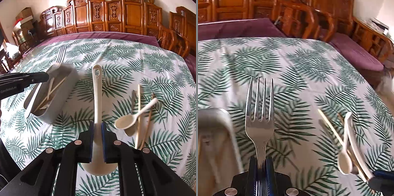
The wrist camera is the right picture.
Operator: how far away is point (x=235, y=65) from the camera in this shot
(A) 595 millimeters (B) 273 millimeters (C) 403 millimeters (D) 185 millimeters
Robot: C
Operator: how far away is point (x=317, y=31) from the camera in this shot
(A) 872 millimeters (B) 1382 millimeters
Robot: A
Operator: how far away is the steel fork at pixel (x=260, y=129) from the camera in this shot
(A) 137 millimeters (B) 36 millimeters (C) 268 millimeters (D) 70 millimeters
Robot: A
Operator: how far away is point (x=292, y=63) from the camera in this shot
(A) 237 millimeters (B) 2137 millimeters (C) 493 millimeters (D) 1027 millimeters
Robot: C
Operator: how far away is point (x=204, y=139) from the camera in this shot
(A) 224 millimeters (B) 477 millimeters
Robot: A
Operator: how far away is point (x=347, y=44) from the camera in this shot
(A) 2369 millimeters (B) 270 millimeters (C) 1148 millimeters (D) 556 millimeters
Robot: C
